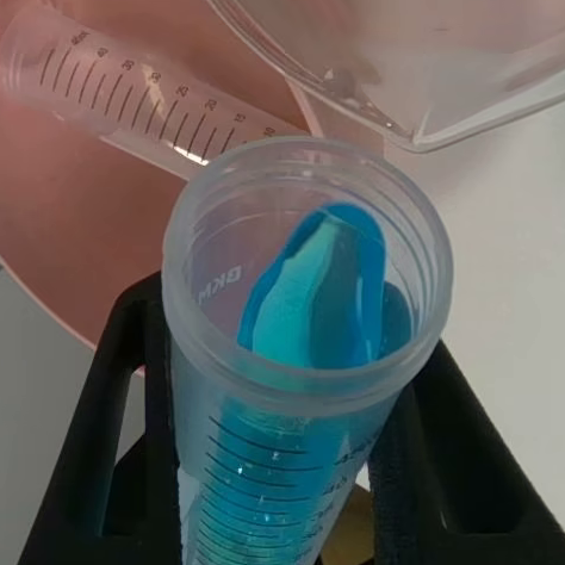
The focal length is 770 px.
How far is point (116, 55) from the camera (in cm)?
23.1
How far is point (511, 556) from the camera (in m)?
0.07
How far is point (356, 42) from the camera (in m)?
0.12
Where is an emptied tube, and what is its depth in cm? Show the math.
Position in the image: (132, 104)
Opposite edges: (121, 150), (164, 58)
Span in pixels = √((164 − 121)² + (150 − 58)²) = 102 px
Actual span ≈ 3.0 cm
Depth = focal length × actual span / span in pixels = 770 × 3.0 / 102 = 22.6 cm
